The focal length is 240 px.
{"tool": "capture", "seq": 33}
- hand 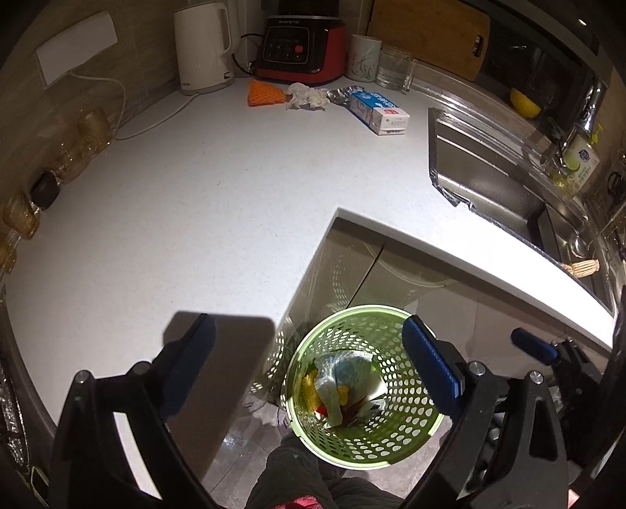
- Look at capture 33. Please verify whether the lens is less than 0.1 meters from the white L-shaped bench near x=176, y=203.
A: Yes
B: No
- B: No
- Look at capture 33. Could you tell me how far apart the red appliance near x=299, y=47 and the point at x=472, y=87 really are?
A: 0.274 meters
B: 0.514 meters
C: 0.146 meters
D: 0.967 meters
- B: 0.514 meters
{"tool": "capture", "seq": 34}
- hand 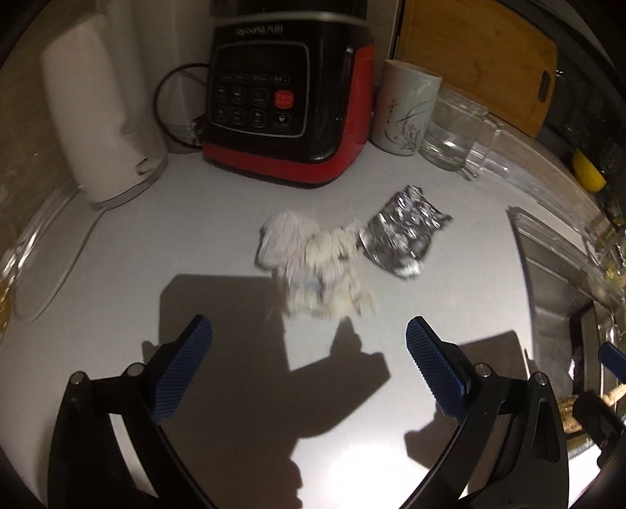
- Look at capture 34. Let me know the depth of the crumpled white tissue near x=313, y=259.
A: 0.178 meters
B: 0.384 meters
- A: 0.178 meters
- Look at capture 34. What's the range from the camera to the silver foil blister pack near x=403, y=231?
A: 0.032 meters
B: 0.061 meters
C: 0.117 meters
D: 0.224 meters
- D: 0.224 meters
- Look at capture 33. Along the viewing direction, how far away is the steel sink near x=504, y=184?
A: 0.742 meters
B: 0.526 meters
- B: 0.526 meters
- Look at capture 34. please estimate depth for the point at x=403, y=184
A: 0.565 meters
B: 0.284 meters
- B: 0.284 meters
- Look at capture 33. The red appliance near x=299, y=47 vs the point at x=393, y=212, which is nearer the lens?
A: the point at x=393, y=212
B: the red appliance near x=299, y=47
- A: the point at x=393, y=212
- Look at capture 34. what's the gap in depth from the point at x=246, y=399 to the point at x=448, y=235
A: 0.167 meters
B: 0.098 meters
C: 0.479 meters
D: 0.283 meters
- B: 0.098 meters
